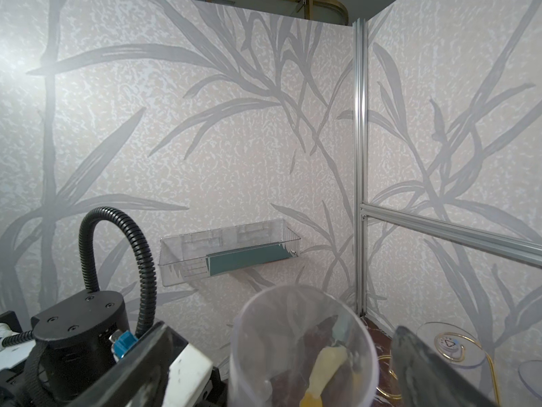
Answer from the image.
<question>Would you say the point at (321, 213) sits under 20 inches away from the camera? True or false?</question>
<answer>false</answer>
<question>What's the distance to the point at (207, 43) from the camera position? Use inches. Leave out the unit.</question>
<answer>22.5</answer>
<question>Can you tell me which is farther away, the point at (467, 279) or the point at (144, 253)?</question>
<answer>point at (467, 279)</answer>
